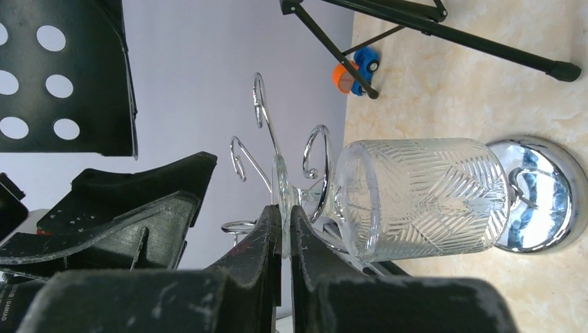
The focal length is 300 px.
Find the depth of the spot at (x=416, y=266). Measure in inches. 21.5
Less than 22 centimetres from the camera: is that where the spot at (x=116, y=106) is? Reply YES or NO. NO
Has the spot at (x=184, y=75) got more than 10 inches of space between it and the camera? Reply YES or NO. YES
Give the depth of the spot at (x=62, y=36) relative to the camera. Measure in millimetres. 271
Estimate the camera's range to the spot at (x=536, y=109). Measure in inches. 13.9
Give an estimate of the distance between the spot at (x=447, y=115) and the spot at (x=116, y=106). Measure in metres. 0.454
